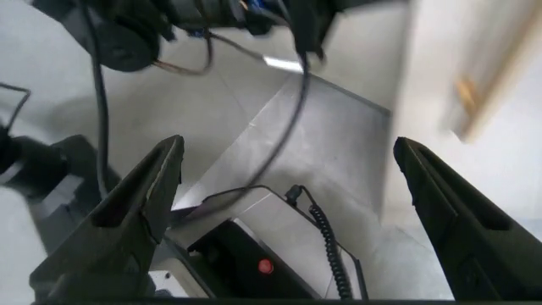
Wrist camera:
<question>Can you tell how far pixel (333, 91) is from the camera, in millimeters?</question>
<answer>That's 934 mm.</answer>
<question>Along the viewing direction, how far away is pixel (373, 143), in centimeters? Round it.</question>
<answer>About 83 cm.</answer>
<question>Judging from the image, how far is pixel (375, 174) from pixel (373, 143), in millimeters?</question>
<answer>My estimate is 98 mm.</answer>
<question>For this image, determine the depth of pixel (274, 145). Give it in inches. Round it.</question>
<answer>36 in or so.</answer>
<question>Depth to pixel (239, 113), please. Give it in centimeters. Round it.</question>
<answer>Looks like 92 cm.</answer>
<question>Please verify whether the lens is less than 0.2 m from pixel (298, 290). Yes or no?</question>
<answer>No.</answer>
